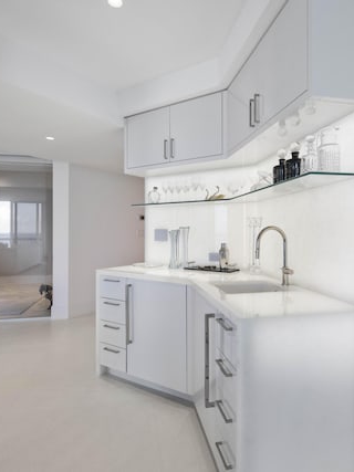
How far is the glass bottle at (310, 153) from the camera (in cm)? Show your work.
Edges: (308, 135), (310, 171)
Actual size ≈ 19.7 cm
Size in pixels = √((310 - 308)² + (171 - 135)²) = 36 px
Focal length ≈ 310 px
Depth = focal length × actual size / size in pixels = 310 × 19.7 / 36 = 169.6 cm
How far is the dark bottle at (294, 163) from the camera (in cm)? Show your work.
Edges: (293, 151), (293, 177)
Actual size ≈ 14.9 cm
Size in pixels = 177 - 151 = 26 px
Depth = focal length × actual size / size in pixels = 310 × 14.9 / 26 = 177.7 cm
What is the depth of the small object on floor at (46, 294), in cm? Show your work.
Edges: (48, 284), (48, 309)
Actual size ≈ 39.3 cm
Size in pixels = 309 - 284 = 25 px
Depth = focal length × actual size / size in pixels = 310 × 39.3 / 25 = 487.3 cm
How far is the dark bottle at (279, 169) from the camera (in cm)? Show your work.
Edges: (279, 158), (278, 183)
Actual size ≈ 14.5 cm
Size in pixels = √((279 - 278)² + (183 - 158)²) = 25 px
Depth = focal length × actual size / size in pixels = 310 × 14.5 / 25 = 179.8 cm
